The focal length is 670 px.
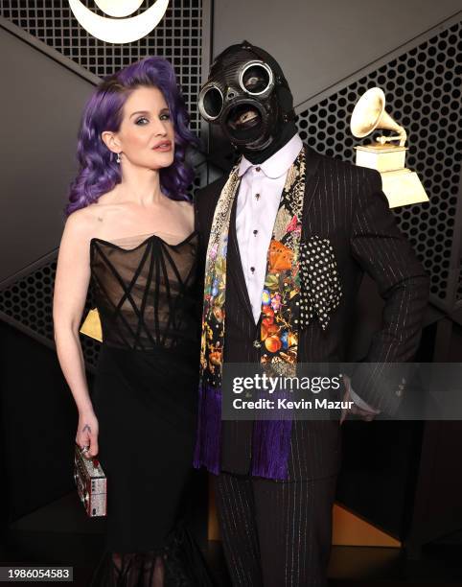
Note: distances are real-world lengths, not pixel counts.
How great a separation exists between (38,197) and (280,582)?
1.60m

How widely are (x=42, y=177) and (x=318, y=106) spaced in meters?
1.05

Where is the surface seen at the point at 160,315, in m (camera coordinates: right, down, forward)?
(-0.21, 0.06, 2.00)

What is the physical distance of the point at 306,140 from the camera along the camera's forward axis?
2406 mm

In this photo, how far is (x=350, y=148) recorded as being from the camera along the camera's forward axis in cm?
238

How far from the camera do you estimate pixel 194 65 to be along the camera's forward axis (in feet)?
7.69

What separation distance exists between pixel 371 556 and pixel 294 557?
1086 mm

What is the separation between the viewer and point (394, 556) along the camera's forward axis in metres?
2.75

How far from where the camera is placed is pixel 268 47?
7.53ft

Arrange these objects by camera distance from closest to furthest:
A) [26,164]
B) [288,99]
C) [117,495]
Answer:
[288,99] < [117,495] < [26,164]

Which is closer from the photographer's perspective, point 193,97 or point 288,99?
point 288,99

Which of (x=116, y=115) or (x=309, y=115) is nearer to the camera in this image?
(x=116, y=115)

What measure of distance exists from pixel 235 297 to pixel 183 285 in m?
0.29

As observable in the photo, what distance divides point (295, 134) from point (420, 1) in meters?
0.85

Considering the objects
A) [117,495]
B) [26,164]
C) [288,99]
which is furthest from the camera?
[26,164]

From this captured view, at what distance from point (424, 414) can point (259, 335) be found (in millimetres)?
1123

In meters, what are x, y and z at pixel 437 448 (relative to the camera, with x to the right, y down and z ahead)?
(0.83, 0.62, 2.70)

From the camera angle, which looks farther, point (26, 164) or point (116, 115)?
point (26, 164)

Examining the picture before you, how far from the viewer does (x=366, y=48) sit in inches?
89.5

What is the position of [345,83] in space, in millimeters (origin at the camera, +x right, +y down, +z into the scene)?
(395, -722, 2307)

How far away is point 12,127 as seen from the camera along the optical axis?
246 cm

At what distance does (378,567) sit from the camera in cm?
268

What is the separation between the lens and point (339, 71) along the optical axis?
2.30 metres
